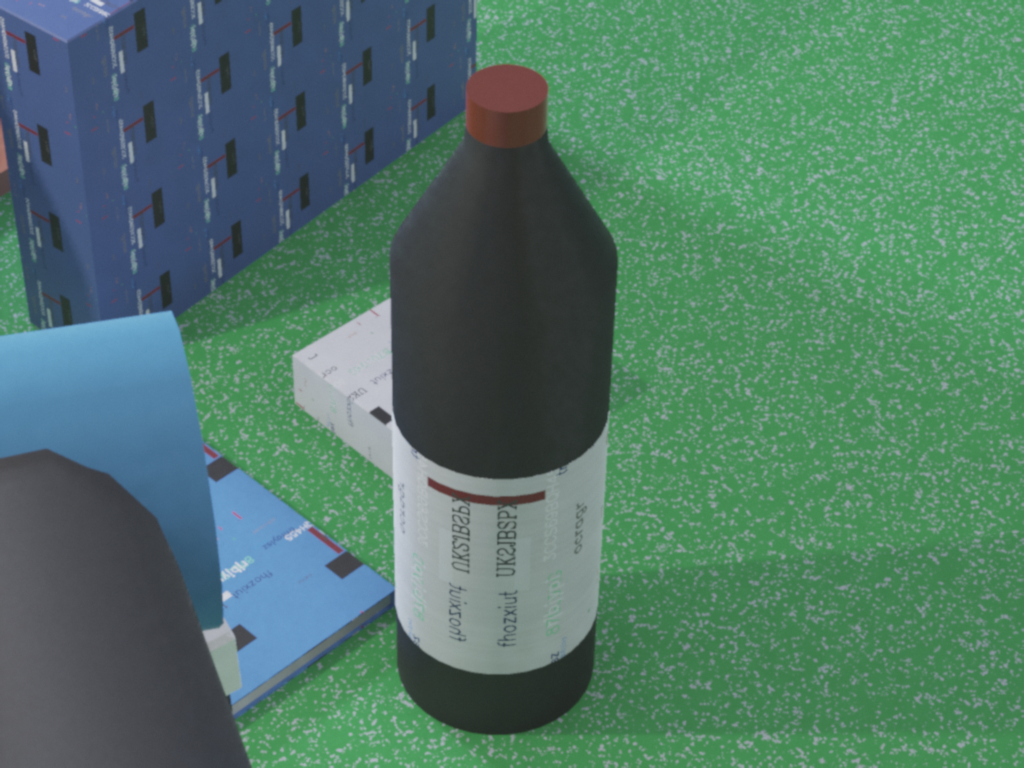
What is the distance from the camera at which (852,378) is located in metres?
1.268

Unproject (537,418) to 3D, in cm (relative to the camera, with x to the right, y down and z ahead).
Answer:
(1.0, 1.3, 96.9)

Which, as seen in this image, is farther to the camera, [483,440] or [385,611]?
[385,611]

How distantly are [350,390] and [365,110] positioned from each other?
207 millimetres

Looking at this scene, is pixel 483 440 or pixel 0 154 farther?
pixel 0 154

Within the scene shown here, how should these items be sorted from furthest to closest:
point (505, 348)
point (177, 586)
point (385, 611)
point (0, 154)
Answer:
point (0, 154), point (385, 611), point (505, 348), point (177, 586)

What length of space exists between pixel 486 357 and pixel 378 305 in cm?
31.3

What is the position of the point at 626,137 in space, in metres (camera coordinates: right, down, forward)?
(0.064, -0.138, 1.414)

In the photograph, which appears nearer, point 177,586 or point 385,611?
point 177,586

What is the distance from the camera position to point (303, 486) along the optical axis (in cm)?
120.3

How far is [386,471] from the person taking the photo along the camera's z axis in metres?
1.208

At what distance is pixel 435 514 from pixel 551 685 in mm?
113

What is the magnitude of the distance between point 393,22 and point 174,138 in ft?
0.540

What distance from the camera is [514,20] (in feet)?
4.915

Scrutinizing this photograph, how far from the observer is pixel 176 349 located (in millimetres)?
702

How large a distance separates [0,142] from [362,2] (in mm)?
235

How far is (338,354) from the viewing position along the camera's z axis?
48.18 inches

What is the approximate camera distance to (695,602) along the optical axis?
45.35 inches

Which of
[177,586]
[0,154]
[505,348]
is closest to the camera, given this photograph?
[177,586]

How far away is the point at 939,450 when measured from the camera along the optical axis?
123.0 centimetres

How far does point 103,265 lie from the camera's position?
1223mm

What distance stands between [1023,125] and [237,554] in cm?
54.7

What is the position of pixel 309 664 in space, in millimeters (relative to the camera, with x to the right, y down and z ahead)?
(-90, 125, 1118)
